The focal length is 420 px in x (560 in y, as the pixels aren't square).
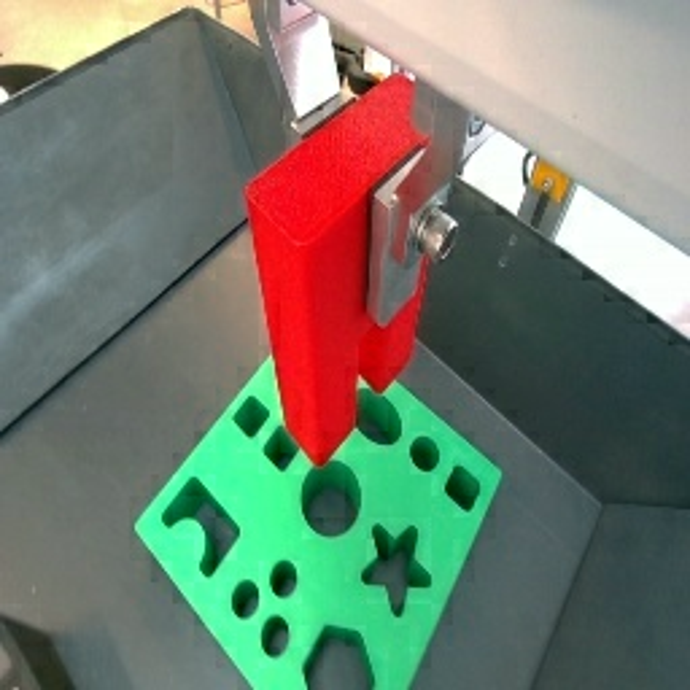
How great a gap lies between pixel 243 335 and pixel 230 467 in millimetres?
152

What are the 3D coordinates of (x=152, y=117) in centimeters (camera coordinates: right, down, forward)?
(-22.6, -20.9, 51.0)

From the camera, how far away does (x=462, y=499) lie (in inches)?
15.80

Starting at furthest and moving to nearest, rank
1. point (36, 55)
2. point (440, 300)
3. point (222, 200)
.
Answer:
point (36, 55) → point (222, 200) → point (440, 300)

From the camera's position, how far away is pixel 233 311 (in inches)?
20.08

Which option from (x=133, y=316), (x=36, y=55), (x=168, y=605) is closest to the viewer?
(x=168, y=605)

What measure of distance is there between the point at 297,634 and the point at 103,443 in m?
0.26

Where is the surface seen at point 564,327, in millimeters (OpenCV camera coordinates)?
(208, -12, 383)

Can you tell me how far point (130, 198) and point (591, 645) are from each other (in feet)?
1.87

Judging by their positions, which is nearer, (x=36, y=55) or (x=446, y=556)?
(x=446, y=556)

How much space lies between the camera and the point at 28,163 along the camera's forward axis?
0.44 metres

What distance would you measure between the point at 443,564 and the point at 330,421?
22.2 centimetres

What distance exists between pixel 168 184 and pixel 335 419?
0.44m

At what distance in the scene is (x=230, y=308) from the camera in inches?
20.17

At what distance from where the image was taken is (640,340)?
34.5 cm

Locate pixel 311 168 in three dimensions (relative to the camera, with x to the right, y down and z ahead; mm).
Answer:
(-7, -37, 119)

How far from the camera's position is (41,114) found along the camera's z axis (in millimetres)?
450

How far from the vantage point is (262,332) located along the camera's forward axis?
0.50 metres

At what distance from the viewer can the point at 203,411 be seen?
452 millimetres

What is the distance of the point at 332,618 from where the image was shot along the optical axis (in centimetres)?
32.2

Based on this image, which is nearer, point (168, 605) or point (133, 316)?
point (168, 605)

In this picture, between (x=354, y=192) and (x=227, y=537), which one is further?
(x=227, y=537)
